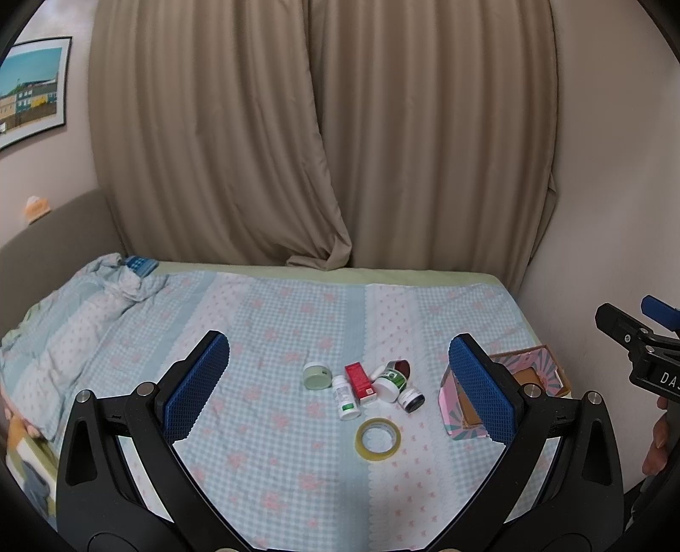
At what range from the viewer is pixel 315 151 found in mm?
763

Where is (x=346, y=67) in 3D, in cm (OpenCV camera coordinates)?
(2.5, -65.0, 66.9)

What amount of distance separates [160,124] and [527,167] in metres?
1.465

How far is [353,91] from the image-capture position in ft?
2.425

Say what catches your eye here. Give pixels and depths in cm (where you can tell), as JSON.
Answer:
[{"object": "yellow tape roll", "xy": [378, 438], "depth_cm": 51.5}, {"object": "pale green round tin", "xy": [316, 376], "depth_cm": 63.6}, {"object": "red box", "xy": [360, 383], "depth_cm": 61.5}, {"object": "small dark-capped jar", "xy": [411, 400], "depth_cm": 55.3}, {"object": "blue checked sheet", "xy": [272, 322], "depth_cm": 87.4}, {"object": "bunched quilt", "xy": [76, 314]}]

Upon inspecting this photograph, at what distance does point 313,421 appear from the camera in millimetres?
563

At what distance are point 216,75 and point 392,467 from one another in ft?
4.199

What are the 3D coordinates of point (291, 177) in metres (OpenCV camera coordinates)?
(-0.157, -0.297, 0.823)

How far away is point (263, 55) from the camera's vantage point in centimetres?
58.3

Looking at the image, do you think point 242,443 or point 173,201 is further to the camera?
point 173,201

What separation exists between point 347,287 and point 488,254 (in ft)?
2.097

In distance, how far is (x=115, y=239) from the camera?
99.7 cm

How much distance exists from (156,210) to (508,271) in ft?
5.295

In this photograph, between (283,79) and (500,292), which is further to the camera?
(500,292)

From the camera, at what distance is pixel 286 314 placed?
0.912 meters

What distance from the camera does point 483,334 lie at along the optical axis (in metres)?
0.776

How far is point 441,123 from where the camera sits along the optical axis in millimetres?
748

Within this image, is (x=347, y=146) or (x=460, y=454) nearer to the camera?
(x=460, y=454)
